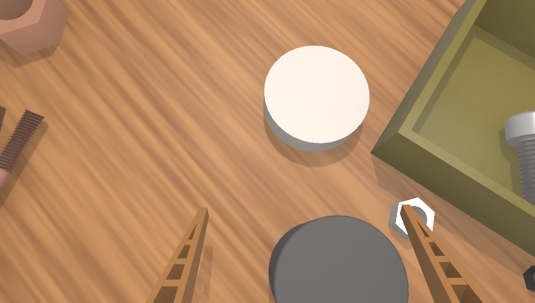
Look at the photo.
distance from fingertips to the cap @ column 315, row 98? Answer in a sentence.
The gap from the gripper tips to the cap @ column 315, row 98 is around 2.5 inches.

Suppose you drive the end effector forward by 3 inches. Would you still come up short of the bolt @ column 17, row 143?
no

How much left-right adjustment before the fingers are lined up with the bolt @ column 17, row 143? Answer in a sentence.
Laterally, the bolt @ column 17, row 143 lies away from the gripper tips by 5.9 inches to the left.

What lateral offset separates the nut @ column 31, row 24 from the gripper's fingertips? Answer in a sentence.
Laterally, the nut @ column 31, row 24 lies away from the gripper tips by 5.8 inches to the left.

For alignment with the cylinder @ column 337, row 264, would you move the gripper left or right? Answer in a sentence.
The side of the gripper that the cylinder @ column 337, row 264 is on is the right.

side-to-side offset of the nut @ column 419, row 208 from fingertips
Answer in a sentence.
The side-to-side move that centers the gripper on the nut @ column 419, row 208 is 2.5 inches to the right.

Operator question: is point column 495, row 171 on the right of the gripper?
yes

